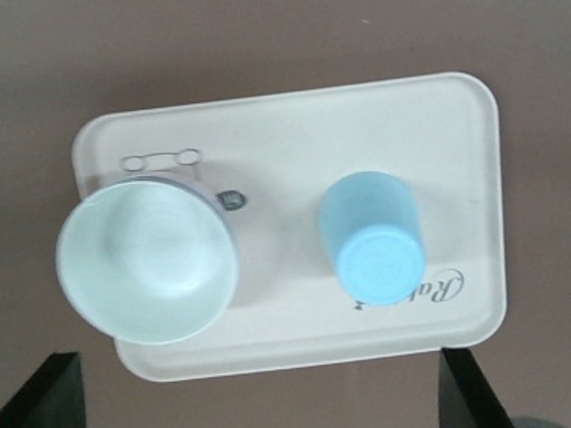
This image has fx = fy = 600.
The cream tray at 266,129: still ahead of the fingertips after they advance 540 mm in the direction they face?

No.

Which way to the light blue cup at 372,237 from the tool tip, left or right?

My answer: right.

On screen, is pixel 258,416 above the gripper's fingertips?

No.

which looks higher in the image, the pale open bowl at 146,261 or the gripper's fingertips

The pale open bowl at 146,261 is higher in the image.

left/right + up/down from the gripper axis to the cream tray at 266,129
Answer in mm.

Aligning the claw with the cream tray at 266,129 in the gripper's own frame takes 16 mm left and 43 mm up.

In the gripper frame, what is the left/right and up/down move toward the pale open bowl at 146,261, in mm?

Move the gripper 105 mm left and 56 mm down.

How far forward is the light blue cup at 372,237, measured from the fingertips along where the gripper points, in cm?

Roughly 19.9 cm ahead of the tips.

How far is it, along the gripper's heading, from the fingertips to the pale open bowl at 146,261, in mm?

It's 273 mm.

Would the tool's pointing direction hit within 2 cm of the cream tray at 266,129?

No.

